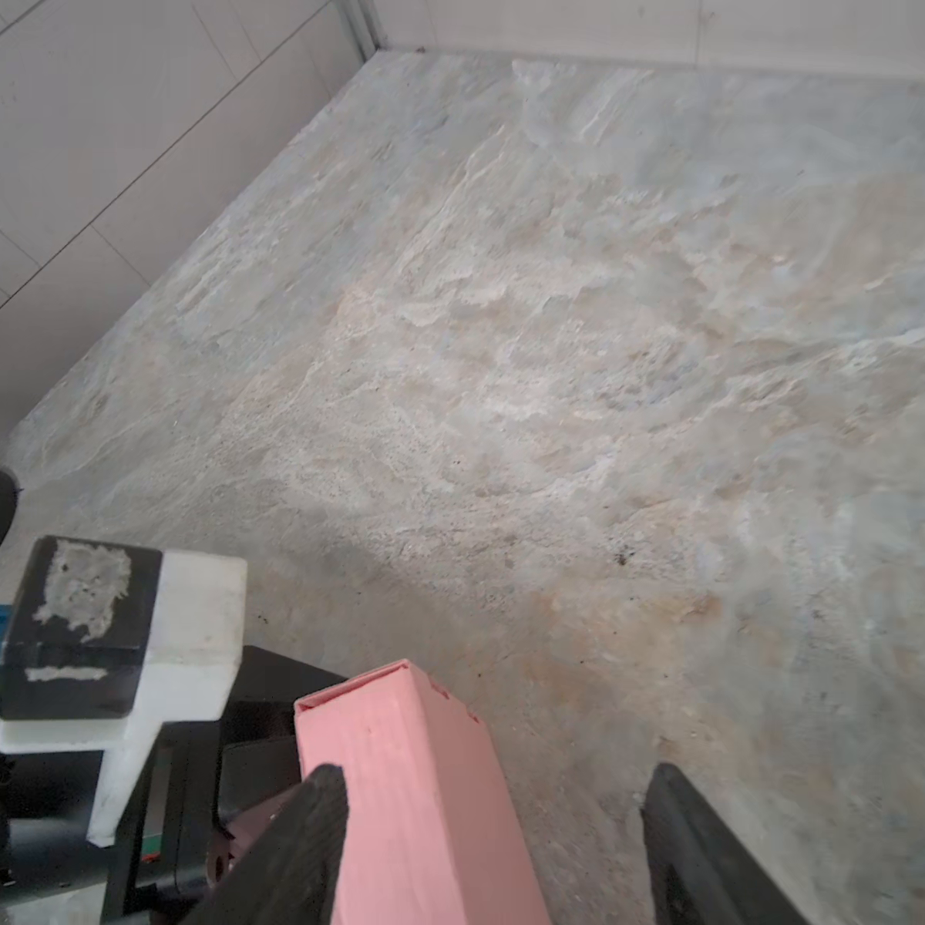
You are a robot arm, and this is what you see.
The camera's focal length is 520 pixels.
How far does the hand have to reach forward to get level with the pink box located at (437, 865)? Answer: The approach depth from the fingertips to the pink box located at (437, 865) is about 2.2 centimeters.
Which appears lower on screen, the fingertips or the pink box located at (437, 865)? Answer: The pink box located at (437, 865) is lower in the 2D image.
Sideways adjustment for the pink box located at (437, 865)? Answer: Lining my fingers up with the pink box located at (437, 865) takes a sideways move of 1.1 centimeters to the left.
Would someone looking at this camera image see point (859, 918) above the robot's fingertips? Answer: No.
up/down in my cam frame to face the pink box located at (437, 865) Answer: To face the pink box located at (437, 865) head-on, the arm should shift in its camera frame down.
